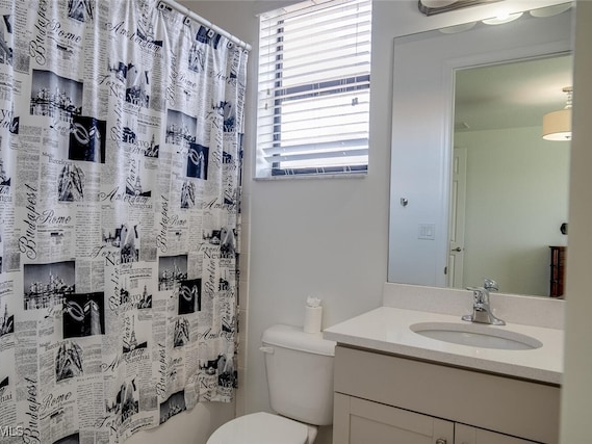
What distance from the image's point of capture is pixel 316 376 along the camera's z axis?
1.59 m

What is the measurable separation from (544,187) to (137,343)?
162cm

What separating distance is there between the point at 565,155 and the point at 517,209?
9.2 inches

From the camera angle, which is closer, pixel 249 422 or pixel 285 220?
pixel 249 422

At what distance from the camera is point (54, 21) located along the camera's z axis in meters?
1.24

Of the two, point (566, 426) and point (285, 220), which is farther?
point (285, 220)

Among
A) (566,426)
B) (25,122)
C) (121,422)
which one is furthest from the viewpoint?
(121,422)

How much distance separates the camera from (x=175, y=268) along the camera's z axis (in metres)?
1.67

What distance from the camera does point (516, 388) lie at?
104 cm

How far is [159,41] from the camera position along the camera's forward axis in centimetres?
157

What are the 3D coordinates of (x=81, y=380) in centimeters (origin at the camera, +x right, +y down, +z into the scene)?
(-73, 54, 133)

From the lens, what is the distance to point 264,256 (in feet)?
6.56

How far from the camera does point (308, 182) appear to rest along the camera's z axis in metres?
1.87

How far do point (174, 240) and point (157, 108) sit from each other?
54 cm

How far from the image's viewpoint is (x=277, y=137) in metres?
2.04

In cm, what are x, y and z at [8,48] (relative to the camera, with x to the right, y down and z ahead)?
(-82, -50, 111)

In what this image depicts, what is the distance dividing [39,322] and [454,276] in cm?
148

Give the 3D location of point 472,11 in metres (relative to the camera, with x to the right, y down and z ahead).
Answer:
(0.68, -0.81, 1.55)

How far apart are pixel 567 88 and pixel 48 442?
210 cm

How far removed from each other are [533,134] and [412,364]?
945mm

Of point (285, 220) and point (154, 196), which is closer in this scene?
point (154, 196)

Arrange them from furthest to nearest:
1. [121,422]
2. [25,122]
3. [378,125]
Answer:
[378,125] → [121,422] → [25,122]

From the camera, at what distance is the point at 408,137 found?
1.66m
